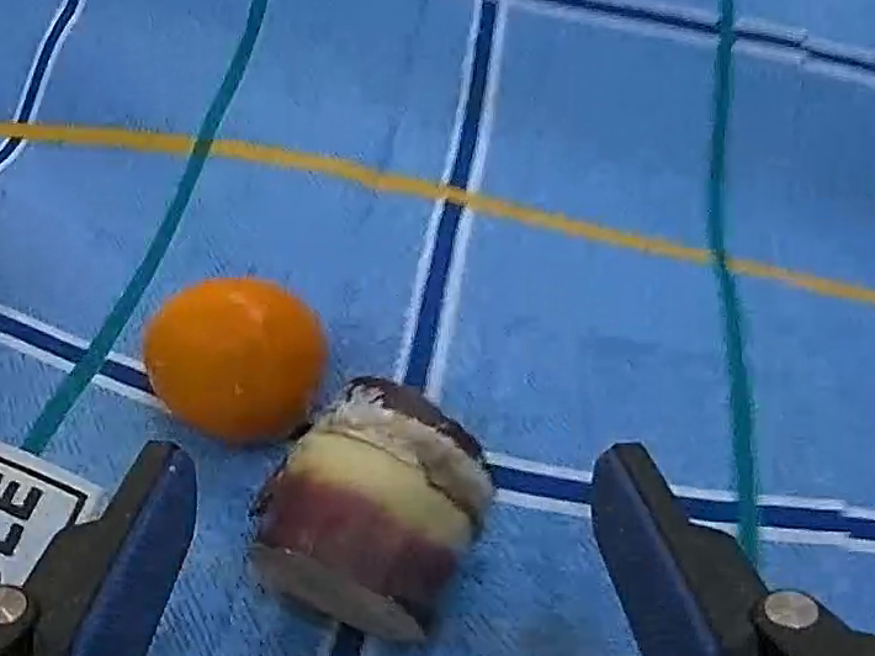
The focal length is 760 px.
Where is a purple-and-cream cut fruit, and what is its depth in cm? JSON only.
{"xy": [370, 514], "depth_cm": 11.7}
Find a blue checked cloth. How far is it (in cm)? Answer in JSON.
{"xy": [507, 96], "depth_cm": 22.8}
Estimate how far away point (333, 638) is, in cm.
12.9
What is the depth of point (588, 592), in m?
0.14
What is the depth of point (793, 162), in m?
0.21
